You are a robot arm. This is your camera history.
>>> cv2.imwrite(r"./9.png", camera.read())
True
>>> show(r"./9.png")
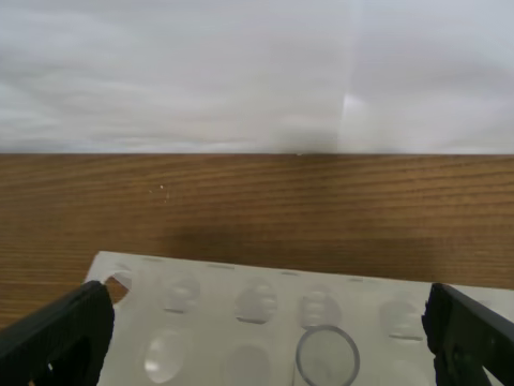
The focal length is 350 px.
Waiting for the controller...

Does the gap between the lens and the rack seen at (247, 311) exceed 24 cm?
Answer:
no
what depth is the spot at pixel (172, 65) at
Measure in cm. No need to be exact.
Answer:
24
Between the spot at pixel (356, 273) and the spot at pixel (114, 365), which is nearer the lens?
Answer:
spot at pixel (114, 365)
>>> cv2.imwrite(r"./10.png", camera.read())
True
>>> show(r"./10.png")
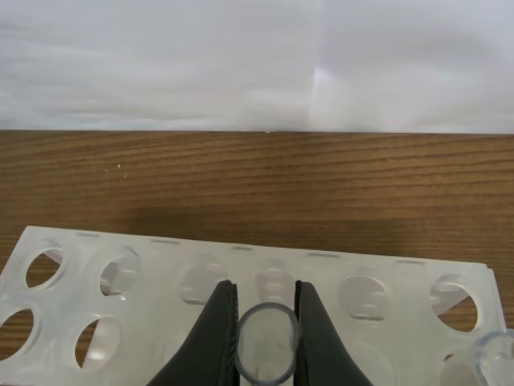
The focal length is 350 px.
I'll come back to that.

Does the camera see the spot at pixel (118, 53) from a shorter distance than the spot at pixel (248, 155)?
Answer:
yes
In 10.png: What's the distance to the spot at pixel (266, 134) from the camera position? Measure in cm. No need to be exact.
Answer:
28
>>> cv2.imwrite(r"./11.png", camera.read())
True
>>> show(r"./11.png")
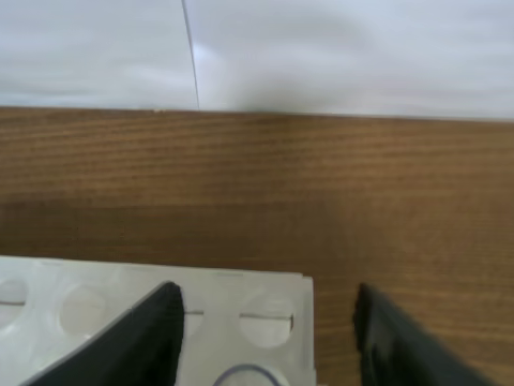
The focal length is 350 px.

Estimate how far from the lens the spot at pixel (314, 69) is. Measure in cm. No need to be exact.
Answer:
23
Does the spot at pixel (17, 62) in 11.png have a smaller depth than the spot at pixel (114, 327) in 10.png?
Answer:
no
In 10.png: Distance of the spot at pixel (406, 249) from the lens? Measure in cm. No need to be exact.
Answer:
22
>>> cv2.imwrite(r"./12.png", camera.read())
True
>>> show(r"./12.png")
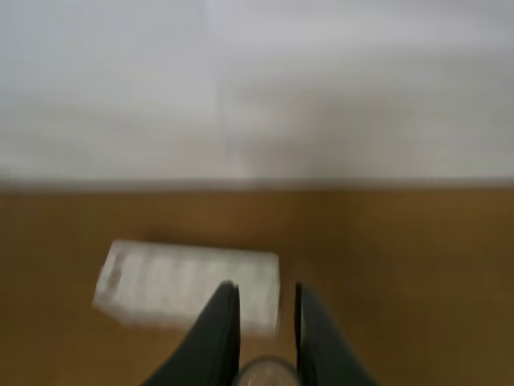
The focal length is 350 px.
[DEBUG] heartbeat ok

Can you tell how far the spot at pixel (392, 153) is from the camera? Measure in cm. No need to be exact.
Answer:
44
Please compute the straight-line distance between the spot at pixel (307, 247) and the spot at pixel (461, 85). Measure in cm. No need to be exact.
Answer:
25
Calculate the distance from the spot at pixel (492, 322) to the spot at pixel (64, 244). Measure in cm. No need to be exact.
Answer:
54
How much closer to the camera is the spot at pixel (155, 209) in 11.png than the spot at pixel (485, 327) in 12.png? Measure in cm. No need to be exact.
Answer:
15
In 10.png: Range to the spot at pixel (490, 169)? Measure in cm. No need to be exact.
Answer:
25
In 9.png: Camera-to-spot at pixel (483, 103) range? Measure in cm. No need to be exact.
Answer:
23
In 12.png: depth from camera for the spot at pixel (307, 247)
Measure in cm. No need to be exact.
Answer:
45
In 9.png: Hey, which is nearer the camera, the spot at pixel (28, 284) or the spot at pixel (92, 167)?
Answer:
spot at pixel (28, 284)
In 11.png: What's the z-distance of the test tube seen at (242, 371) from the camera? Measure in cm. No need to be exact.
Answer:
11
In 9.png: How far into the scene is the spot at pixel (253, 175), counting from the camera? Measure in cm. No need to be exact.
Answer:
29
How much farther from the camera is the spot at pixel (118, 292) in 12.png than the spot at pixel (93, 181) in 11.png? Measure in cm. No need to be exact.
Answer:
11
